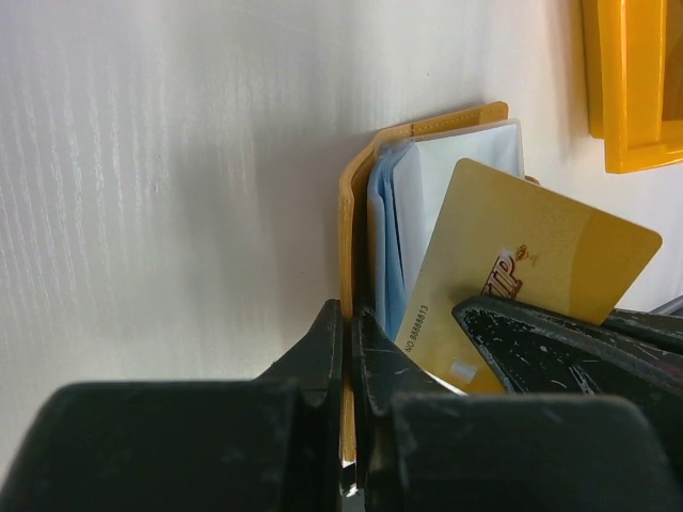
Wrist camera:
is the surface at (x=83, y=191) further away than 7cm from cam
yep

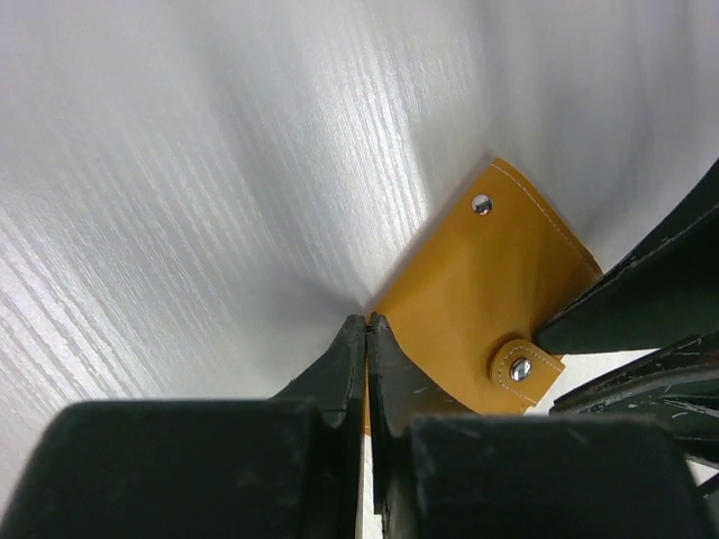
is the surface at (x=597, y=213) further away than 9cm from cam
yep

